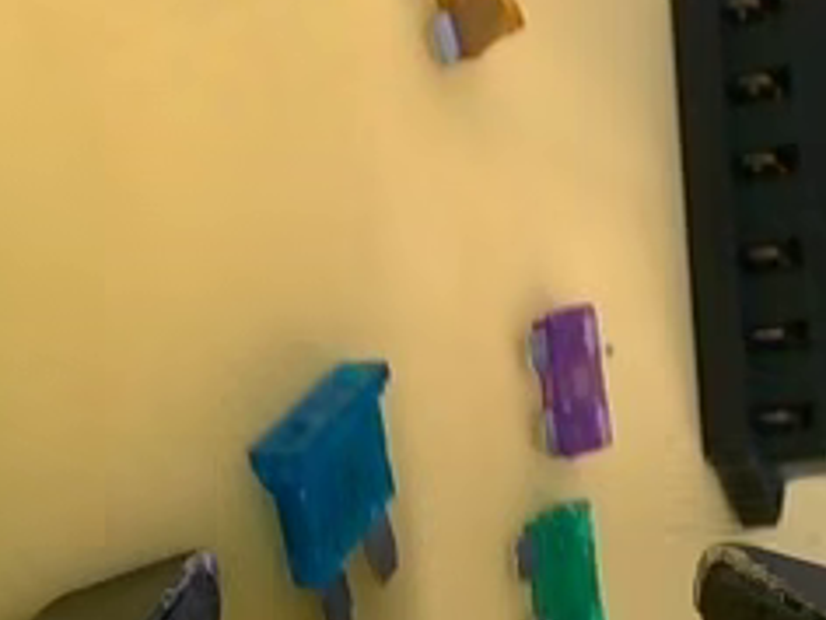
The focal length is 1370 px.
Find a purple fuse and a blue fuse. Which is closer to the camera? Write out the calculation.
Purple fuse: at (565, 334), depth ≈ 17.1 cm
Blue fuse: at (323, 457), depth ≈ 11.3 cm
Comparison: 11.3 < 17.1
Closer: blue fuse
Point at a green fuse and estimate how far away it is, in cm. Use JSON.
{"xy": [558, 541], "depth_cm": 16.3}
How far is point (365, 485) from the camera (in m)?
0.119
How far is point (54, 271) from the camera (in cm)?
9.2
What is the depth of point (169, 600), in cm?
8.4
